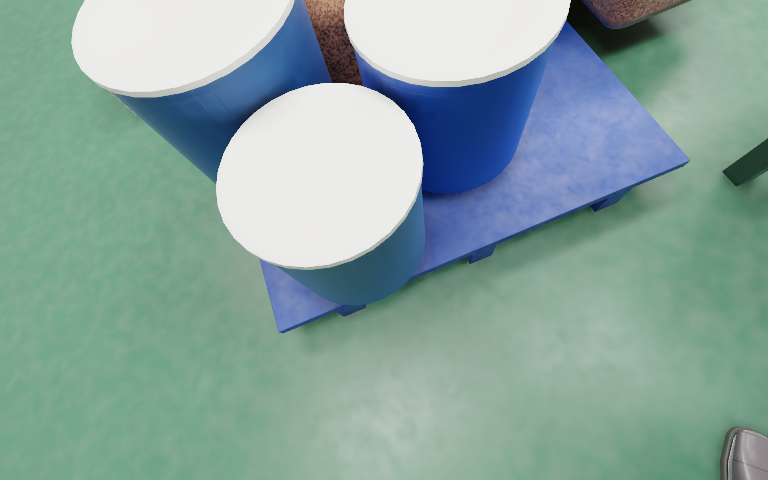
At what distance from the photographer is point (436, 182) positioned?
91.3 cm

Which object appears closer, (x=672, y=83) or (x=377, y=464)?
(x=377, y=464)

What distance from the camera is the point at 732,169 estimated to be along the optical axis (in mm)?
994

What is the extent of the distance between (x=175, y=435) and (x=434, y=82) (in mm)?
1090

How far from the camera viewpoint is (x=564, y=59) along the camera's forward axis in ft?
3.585

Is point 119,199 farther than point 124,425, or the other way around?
point 119,199

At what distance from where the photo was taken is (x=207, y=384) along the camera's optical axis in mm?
1008

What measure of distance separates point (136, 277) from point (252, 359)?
50.3 cm

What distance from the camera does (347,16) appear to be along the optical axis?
2.215 ft

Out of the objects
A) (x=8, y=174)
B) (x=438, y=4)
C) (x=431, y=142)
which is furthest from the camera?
(x=8, y=174)

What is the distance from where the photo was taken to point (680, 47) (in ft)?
3.917

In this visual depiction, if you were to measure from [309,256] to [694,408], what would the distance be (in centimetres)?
95.7

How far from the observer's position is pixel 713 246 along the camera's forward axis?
957 millimetres

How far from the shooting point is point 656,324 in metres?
0.909

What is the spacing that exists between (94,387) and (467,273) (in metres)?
1.136

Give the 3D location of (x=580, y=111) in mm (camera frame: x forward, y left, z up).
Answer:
(1021, -560, 366)

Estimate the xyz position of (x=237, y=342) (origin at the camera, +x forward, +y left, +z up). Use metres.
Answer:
(1.039, 0.425, -0.297)

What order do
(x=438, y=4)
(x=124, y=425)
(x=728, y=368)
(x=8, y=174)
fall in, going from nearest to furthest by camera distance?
(x=438, y=4), (x=728, y=368), (x=124, y=425), (x=8, y=174)

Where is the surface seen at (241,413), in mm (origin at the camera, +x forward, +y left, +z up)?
(968, 385, -468)

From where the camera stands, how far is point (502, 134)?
2.533 feet

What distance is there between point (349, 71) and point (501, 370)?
34.15 inches

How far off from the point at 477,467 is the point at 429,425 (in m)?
0.140
